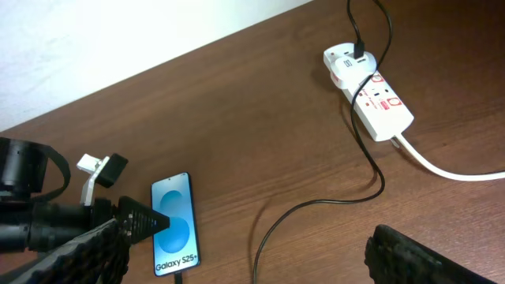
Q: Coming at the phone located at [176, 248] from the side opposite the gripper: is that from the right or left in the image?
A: left
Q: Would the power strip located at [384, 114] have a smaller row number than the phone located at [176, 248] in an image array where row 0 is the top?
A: yes
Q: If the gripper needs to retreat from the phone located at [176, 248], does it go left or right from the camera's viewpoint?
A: right
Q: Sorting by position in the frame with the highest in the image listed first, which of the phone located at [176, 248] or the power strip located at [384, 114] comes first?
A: the power strip
